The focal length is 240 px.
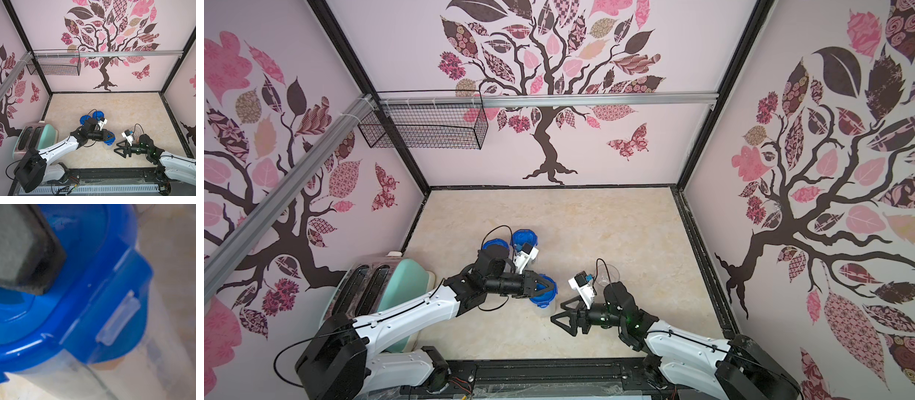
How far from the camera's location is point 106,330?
0.257 feet

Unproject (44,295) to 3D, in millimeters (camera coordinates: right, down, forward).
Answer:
(-18, -2, 83)

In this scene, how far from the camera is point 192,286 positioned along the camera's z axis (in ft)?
0.80

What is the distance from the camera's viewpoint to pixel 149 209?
0.32 meters

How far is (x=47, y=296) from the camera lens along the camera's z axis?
8.3 cm

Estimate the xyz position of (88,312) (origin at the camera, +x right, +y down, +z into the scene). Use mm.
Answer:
(-3, 3, 75)

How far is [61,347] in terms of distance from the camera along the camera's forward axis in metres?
0.07

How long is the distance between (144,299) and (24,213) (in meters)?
0.04

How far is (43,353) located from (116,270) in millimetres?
31

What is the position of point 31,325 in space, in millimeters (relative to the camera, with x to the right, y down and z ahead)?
(-22, 7, 79)

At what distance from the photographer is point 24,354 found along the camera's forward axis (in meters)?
0.08

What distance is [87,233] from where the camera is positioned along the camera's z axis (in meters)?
0.09

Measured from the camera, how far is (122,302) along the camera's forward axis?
3.12 inches

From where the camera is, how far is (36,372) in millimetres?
83
